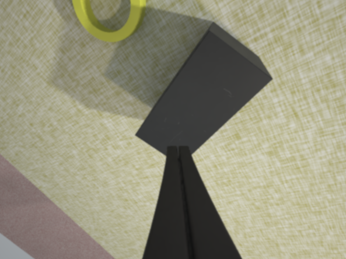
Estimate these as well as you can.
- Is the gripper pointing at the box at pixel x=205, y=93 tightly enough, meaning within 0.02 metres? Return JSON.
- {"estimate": false}
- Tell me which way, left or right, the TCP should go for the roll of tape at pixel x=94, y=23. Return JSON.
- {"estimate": "left"}
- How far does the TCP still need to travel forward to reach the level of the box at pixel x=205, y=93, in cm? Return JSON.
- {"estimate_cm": 10.2}
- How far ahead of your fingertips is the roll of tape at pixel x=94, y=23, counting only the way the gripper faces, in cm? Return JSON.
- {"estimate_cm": 22.5}
